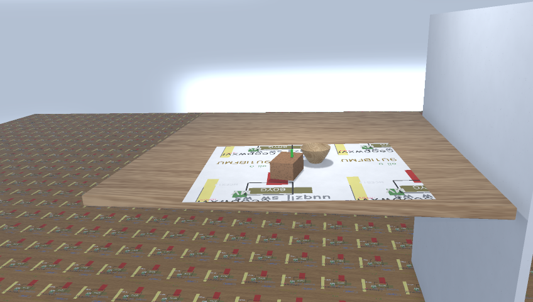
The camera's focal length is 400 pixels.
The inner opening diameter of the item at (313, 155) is 8 centimeters.
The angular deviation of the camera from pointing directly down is 73 deg.
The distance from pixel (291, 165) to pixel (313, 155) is 12 centimeters.
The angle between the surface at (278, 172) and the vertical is 0 deg.
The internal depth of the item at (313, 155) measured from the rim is 4 centimeters.
